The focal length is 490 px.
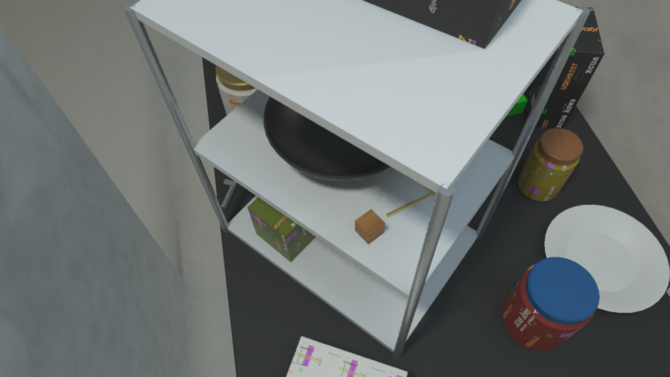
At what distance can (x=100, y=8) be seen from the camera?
2.535m

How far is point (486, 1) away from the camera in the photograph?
13.29 inches

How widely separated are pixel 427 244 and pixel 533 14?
0.660 ft

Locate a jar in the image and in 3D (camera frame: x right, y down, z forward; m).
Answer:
(550, 164), at (0.290, -0.033, 0.665)

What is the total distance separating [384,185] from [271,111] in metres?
0.147

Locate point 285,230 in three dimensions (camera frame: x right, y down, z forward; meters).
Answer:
(-0.063, 0.053, 0.622)

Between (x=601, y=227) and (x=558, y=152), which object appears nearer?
(x=558, y=152)

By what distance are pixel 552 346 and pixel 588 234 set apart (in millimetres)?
187

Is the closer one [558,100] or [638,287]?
[638,287]

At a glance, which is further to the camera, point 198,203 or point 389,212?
point 198,203

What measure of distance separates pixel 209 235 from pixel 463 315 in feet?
4.291

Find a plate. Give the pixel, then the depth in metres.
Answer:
(612, 255), 0.681 metres

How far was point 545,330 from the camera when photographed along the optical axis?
1.828 feet

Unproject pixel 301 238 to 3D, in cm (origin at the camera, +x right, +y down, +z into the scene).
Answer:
(-4.5, 6.7, 66.2)

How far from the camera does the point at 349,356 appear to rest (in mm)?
551

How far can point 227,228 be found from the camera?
2.345 feet

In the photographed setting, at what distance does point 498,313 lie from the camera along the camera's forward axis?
2.116 ft

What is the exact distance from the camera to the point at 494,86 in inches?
13.65

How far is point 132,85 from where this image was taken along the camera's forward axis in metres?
2.224

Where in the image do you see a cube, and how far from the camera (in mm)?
(369, 226), 475 mm

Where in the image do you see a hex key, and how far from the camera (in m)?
(411,203), 0.508 m
